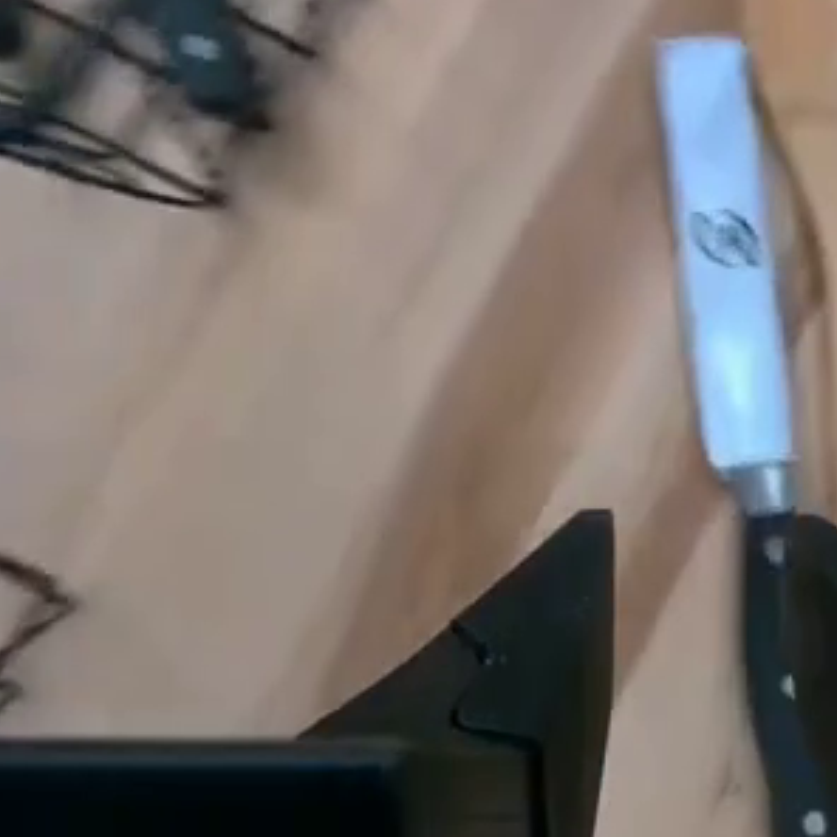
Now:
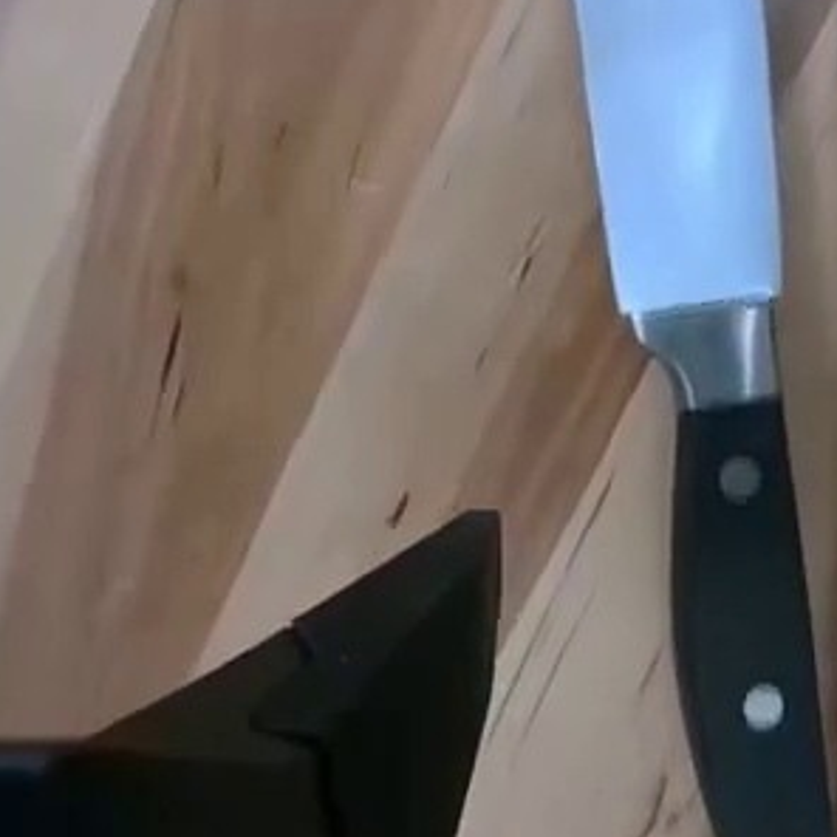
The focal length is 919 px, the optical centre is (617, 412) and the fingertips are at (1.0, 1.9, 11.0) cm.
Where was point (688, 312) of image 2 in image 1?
[744, 466]
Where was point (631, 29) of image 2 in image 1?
[716, 314]
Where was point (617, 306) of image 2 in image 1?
[707, 460]
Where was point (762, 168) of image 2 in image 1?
[780, 387]
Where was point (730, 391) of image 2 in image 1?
[768, 507]
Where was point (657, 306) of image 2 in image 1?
[731, 461]
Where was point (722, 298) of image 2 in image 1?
[762, 460]
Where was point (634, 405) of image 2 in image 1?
[713, 519]
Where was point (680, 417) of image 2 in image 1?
[741, 518]
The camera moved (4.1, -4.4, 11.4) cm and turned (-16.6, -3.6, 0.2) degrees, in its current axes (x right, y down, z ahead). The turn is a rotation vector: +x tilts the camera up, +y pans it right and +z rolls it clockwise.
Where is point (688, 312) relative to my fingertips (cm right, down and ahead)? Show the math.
In image 1: (744, 466)
Lens distortion: small
Without the rotation = (744, 466) rotated by (16.6, 3.6, -0.2) degrees = (808, 194)
Disparity in x = 808 - 688 = 120 px
Pixels from centre = 808 - 617 = 191 px
Depth = (focal length * move right - pixels from centre * move ahead) / disparity = (919 * 4.1 - 191 * 11.4) / 120 = (3767.9 - 2177.4) / 120 = 1590.5 / 120 = 13.3 cm
Right of the camera = (x - centre x) * depth / focal length = (688 - 617) * 13.3 / 919 = 1.0 cm
Down from the camera = (y - centre y) * depth / focal length = (312 - 412) * 13.3 / 919 = -1.4 cm
From the fingertips = (right, down, depth) - fingertips = (1.0, -1.4, 13.3) - (1.0, 1.9, 11.0) = (0.0, -3.3, 2.3) cm
Would the fingertips close on that exact spot? no
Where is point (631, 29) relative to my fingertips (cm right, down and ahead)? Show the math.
In image 1: (716, 314)
Lens distortion: small
Without the rotation = (716, 314) rotated by (16.6, 3.6, -0.2) degrees = (785, 25)
Disparity in x = 785 - 631 = 154 px
Pixels from centre = 785 - 617 = 168 px
Depth = (focal length * move right - pixels from centre * move ahead) / disparity = (919 * 4.1 - 168 * 11.4) / 154 = (3767.9 - 1915.2) / 154 = 1852.7 / 154 = 12.0 cm
Right of the camera = (x - centre x) * depth / focal length = (631 - 617) * 12.0 / 919 = 0.2 cm
Down from the camera = (y - centre y) * depth / focal length = (29 - 412) * 12.0 / 919 = -5.0 cm
From the fingertips = (right, down, depth) - fingertips = (0.2, -5.0, 12.0) - (1.0, 1.9, 11.0) = (-0.8, -6.9, 1.0) cm
Would the fingertips close on that exact spot? no
